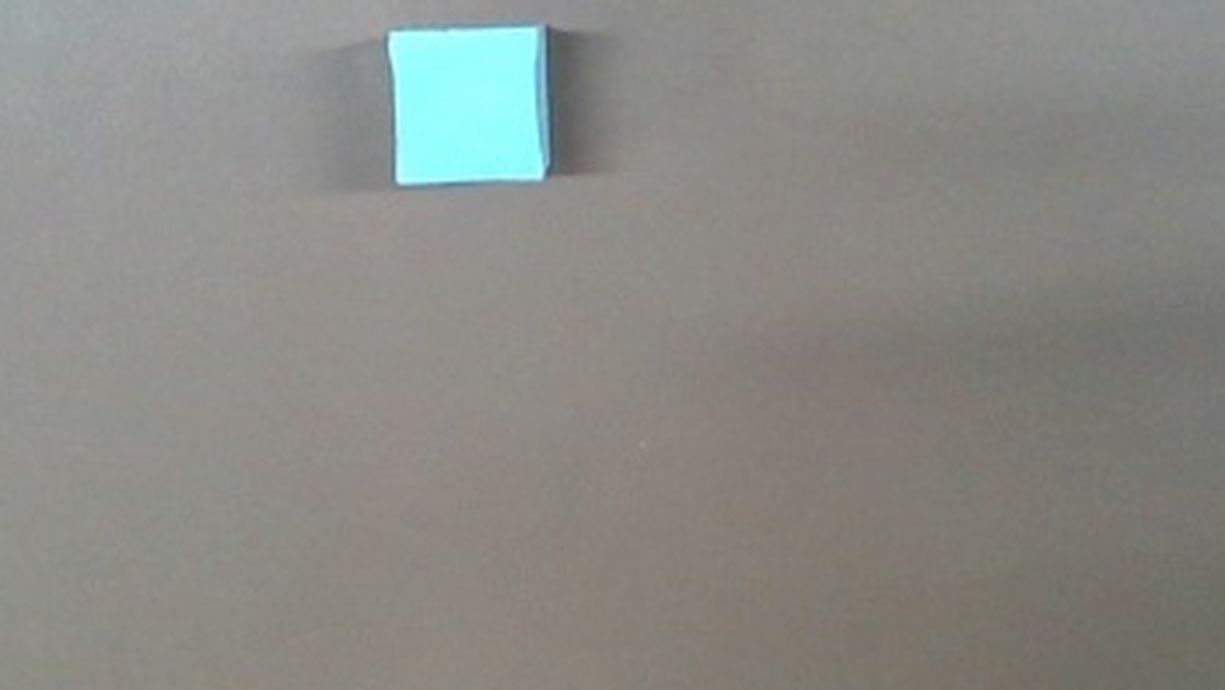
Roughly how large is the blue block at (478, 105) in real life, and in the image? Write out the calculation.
Real span ~ 6.3 cm
Endpoints: (392, 109), (553, 103)
Span in pixels = sqrt((553 - 392)**2 + (109 - 103)**2) = 161 px
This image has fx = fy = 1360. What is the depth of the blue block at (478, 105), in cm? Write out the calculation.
Depth = focal length * real span / span in pixels = 1360 * 6.3 / 161 = 53.2 cm
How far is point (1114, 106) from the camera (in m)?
0.584
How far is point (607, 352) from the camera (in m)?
0.613
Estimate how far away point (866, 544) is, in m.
0.628
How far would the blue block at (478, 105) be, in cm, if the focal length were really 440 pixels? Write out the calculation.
Depth = focal length * real span / span in pixels = 440 * 6.3 / 161 = 17.2 cm
